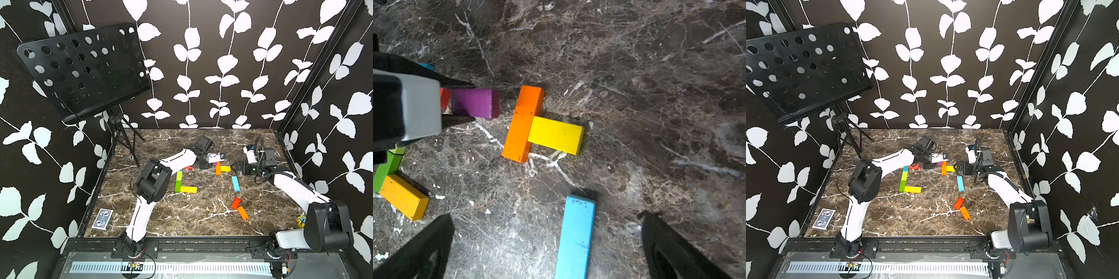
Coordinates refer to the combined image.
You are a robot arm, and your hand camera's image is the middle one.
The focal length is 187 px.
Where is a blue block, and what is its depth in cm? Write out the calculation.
Location: (576, 234)
Opposite edges: (560, 236), (590, 240)
Size in the image = sqrt((590 - 560)^2 + (240 - 236)^2) = 30 px
Real size: about 3.0 cm
Depth = focal length * real size / size in the image = 187 * 3.0 / 30 = 18.7 cm
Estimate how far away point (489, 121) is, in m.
0.27
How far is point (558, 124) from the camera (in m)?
0.21
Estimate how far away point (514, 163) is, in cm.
23.8
